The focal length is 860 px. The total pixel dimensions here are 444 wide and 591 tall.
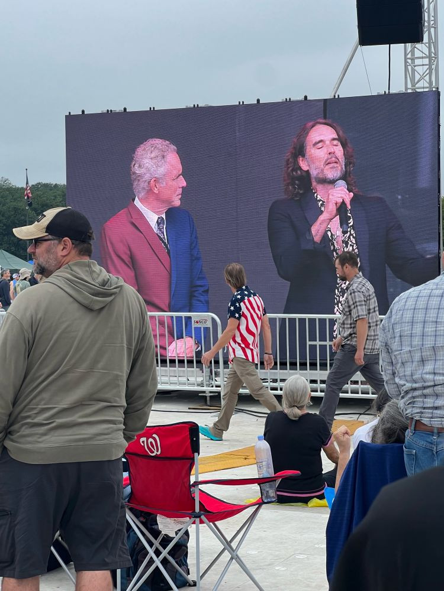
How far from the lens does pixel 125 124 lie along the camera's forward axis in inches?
476

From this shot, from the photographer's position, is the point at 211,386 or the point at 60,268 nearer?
the point at 60,268

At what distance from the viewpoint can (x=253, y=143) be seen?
11.5 meters

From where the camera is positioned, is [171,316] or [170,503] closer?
[170,503]

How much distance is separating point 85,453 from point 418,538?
2186mm

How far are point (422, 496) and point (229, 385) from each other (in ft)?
25.8

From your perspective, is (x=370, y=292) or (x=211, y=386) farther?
(x=211, y=386)

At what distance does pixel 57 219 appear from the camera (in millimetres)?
3510

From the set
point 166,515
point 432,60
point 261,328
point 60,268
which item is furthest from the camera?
point 432,60

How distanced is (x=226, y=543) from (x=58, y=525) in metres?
1.44

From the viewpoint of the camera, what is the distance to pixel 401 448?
3.88 metres

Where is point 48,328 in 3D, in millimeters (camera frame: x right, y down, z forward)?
(-657, 127, 3236)

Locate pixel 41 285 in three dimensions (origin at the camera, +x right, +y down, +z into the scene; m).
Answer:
(-0.70, -0.04, 3.33)

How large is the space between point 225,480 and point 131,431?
1.09m

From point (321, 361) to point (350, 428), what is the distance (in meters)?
1.84

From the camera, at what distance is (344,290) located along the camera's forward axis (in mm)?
11094

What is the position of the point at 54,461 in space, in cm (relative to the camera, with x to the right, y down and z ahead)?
(-63, 62, 320)

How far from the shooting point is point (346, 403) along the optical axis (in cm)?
1154

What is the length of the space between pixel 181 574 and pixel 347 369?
4.12m

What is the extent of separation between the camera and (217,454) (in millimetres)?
8398

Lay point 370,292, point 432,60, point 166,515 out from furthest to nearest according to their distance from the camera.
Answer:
point 432,60 → point 370,292 → point 166,515

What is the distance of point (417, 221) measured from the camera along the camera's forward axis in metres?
10.8

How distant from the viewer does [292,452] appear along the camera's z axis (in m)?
6.21
